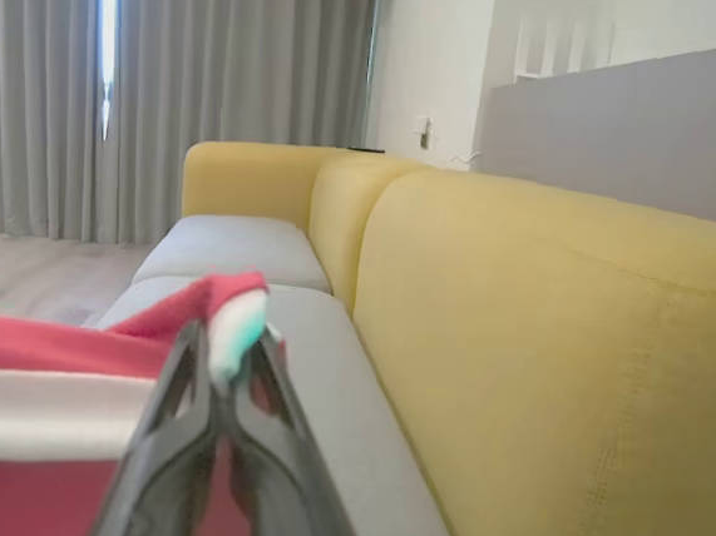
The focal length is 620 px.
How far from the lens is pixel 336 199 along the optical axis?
2.034 metres

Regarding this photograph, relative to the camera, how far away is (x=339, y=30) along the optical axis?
3.559 metres

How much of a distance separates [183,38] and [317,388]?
9.914 feet

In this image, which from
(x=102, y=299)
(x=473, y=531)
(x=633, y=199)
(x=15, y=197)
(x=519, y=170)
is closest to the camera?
(x=473, y=531)

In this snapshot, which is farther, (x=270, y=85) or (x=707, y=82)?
(x=270, y=85)

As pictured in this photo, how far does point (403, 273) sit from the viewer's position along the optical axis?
1.174m

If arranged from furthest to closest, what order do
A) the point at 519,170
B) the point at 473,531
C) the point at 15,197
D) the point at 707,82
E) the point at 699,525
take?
1. the point at 15,197
2. the point at 519,170
3. the point at 707,82
4. the point at 473,531
5. the point at 699,525

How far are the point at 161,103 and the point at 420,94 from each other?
67.77 inches

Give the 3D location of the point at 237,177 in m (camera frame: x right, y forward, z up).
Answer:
(-0.543, 2.769, 0.416)

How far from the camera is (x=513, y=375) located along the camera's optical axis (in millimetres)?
672

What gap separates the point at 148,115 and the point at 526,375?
10.777ft

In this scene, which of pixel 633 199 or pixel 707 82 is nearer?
pixel 707 82

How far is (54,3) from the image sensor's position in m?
3.243

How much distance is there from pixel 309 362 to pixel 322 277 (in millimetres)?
771

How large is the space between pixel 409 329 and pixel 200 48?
2.909 metres

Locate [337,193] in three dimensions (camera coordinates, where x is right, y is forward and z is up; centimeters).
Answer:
(-6.9, 200.1, 23.7)

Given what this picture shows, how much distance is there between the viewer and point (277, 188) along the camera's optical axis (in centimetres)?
278.2

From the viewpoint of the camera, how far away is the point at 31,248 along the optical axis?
10.397 ft

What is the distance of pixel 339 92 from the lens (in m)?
3.626

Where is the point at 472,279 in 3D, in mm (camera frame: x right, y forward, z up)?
(139, 836, -15)

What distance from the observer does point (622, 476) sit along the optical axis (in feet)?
1.763

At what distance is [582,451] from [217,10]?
341.6 cm

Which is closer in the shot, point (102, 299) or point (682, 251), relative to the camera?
point (682, 251)
